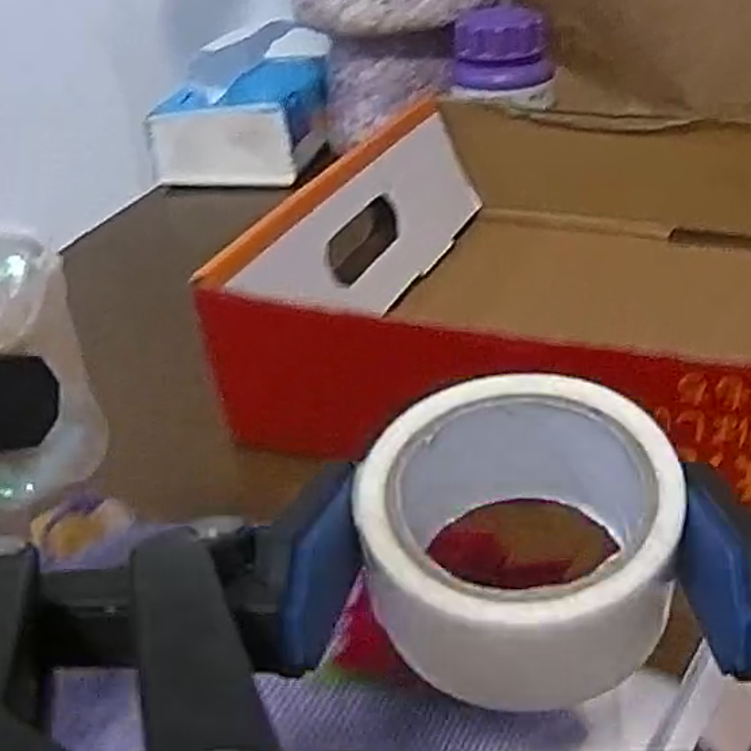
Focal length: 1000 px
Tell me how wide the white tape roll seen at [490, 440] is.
39 mm.
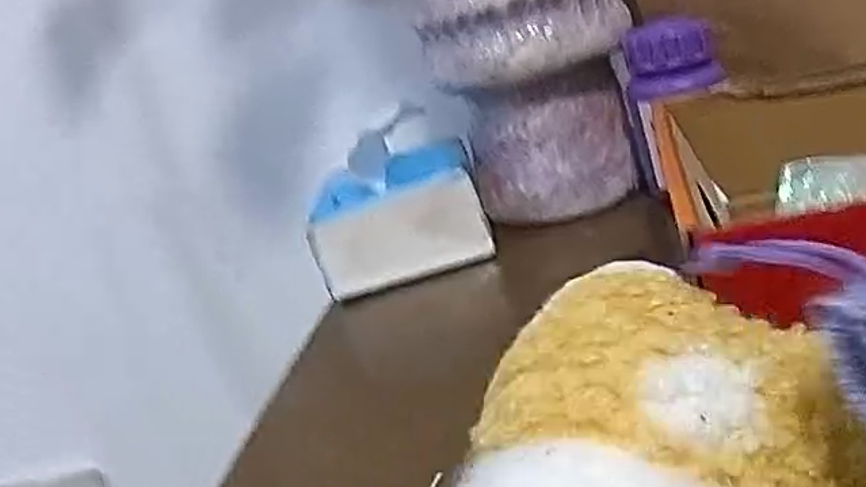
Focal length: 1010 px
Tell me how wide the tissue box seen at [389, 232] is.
63 mm.
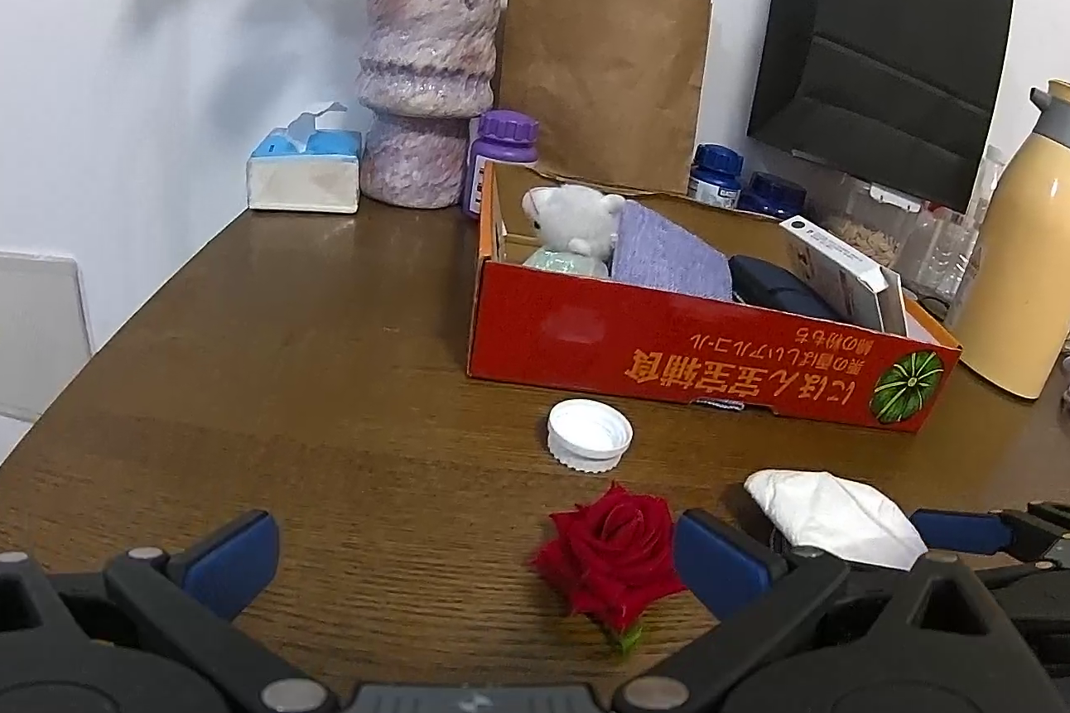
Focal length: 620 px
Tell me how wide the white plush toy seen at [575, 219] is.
60 mm.
